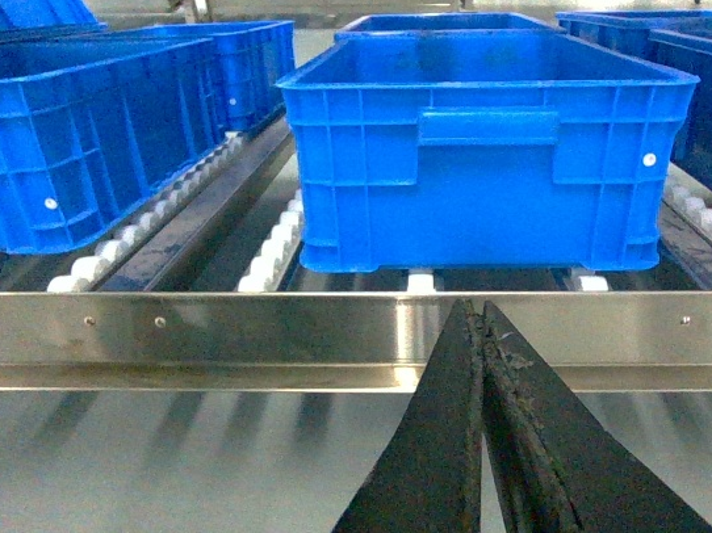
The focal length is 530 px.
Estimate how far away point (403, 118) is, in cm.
39.4
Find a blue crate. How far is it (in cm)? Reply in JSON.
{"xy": [511, 149], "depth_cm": 40.5}
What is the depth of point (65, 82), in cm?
47.7
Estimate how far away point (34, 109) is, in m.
0.449
